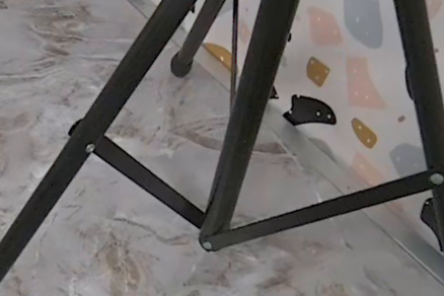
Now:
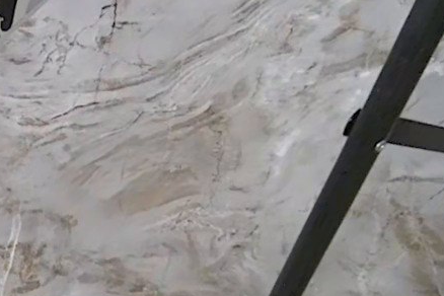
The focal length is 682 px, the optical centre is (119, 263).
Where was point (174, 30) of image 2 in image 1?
out of view
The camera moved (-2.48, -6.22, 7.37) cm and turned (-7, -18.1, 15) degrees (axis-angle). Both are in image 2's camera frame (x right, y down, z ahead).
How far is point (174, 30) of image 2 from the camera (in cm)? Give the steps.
In image 1: out of view, so can't triangulate
Depth: about 50.9 cm
